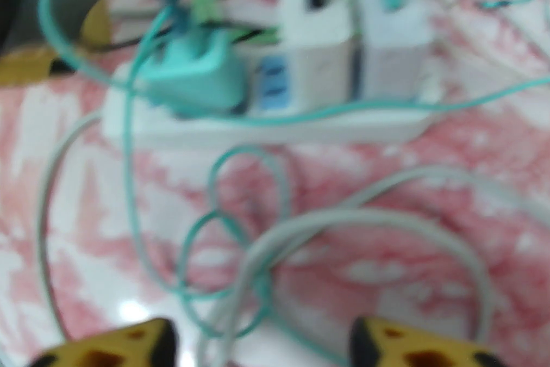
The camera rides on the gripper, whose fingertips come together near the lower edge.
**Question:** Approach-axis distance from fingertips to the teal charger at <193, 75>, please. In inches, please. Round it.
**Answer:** Roughly 3 inches

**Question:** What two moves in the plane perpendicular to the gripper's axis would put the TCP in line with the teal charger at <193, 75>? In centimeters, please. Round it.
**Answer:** 3 centimeters left / 5 centimeters up

